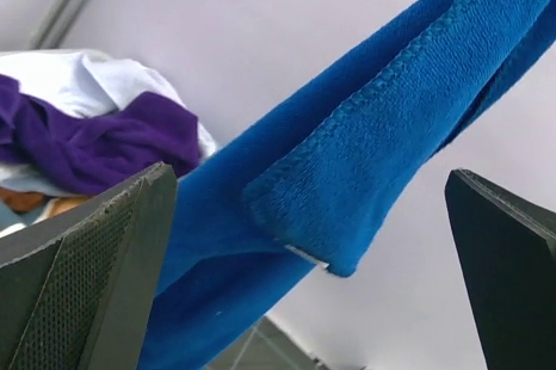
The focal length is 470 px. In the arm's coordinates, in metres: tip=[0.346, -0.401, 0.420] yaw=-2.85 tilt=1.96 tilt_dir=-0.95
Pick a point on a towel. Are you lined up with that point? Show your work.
Towel: pixel (403, 122)
Where the gripper would land if lowered vertically: (310, 180)
Gap right in the picture ≈ 0.015 m
Gap up in the picture ≈ 0.010 m
Picture right, in the arm's axes = (cos(yaw), sin(yaw)) = (cos(-2.85), sin(-2.85)) = (-0.958, -0.287)
Picture up, in the arm's axes = (-sin(yaw), cos(yaw)) = (0.287, -0.958)
Move = gap right × picture right + gap up × picture up = 0.015 × (-0.958, -0.287) + 0.010 × (0.287, -0.958) = (-0.011, -0.014) m
Goal = tip + move = (0.346, -0.401) + (-0.011, -0.014) = (0.335, -0.415) m
Length of the move = √((-0.011)² + (-0.014)²) = 0.018 m
Lined up (within 0.02 m)? 0.018 < 0.02, so yes
